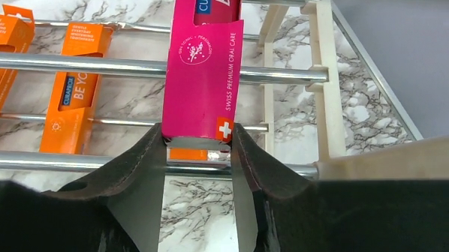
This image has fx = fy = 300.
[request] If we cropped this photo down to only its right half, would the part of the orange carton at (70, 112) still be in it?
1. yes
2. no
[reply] 2
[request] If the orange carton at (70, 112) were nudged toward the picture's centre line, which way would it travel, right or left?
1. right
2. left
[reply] 1
